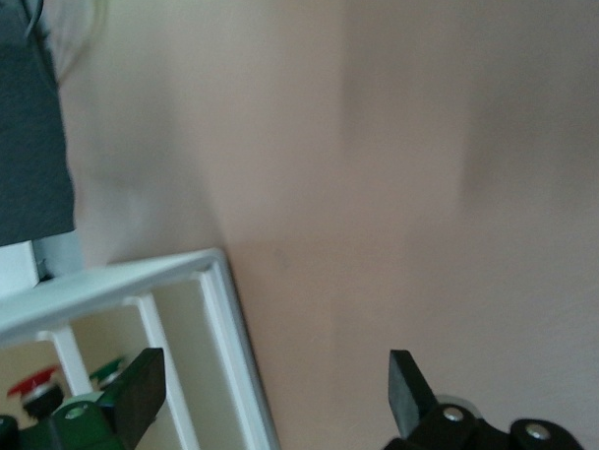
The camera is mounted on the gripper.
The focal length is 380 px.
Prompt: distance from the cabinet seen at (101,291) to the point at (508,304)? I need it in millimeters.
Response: around 290 millimeters

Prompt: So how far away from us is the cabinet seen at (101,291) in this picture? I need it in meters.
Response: around 0.302 meters

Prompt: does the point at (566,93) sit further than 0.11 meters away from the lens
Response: yes

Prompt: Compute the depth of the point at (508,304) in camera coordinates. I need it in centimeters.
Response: around 21.6 centimeters

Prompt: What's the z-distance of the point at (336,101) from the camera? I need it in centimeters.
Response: around 26.3 centimeters

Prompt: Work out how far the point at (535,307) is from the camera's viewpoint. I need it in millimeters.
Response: around 206 millimeters

